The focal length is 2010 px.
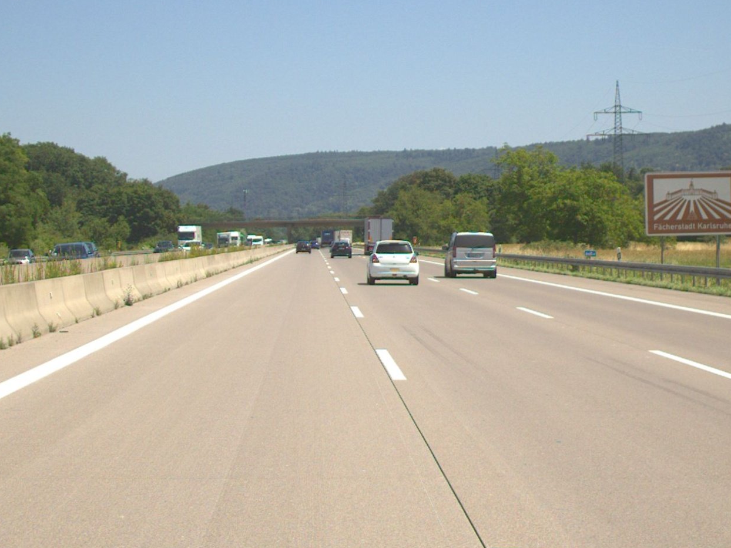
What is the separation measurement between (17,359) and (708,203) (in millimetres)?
54723

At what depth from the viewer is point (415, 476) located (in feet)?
42.9

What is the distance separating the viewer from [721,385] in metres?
21.4

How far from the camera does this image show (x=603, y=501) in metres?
11.8

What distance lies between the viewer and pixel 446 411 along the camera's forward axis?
18027 mm

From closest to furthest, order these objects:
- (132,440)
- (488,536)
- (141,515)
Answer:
(488,536) < (141,515) < (132,440)

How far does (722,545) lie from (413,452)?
454 centimetres

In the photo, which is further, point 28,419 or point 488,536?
point 28,419

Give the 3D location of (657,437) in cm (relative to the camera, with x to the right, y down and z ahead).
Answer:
(229, 127, 1575)

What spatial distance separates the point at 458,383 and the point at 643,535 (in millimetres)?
10652

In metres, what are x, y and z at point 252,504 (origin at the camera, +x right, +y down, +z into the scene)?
(-0.66, 1.32, 11.68)

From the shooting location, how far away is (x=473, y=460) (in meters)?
14.0

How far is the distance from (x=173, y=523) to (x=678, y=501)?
3.06 meters

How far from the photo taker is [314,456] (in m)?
14.3

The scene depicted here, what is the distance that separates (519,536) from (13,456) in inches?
195

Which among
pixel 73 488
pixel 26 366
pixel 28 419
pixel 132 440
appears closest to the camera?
pixel 73 488

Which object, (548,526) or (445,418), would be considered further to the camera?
(445,418)

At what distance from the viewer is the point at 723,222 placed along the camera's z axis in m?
76.8

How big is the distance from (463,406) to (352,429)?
245 centimetres

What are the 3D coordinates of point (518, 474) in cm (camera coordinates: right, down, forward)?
(101, 131, 1328)

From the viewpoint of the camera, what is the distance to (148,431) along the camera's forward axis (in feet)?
52.5

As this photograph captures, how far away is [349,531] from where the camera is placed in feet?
34.8

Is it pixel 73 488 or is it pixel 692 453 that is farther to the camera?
pixel 692 453
